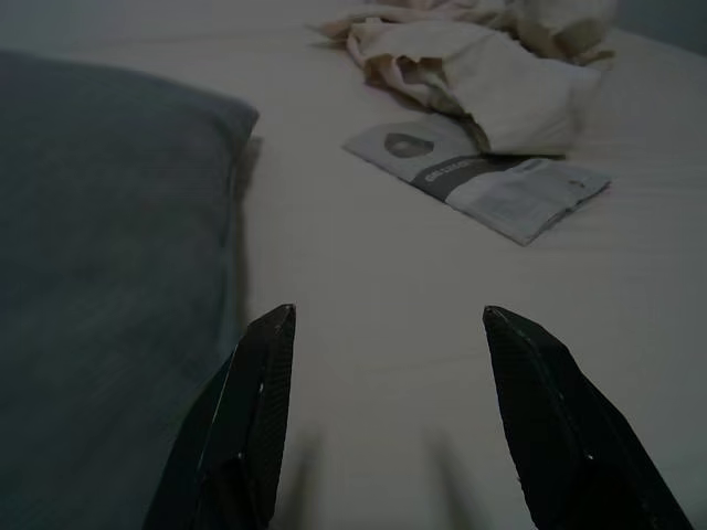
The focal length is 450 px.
**What distance is point 386,42 from the camera at? Roughly is fine.**
57 cm

**Which one's further back, point 462,266 or point 228,456?**
point 462,266

**Please compute the straight-line distance between the pillow near 112,253 and point 462,266. Roughly is fine.**
22 cm

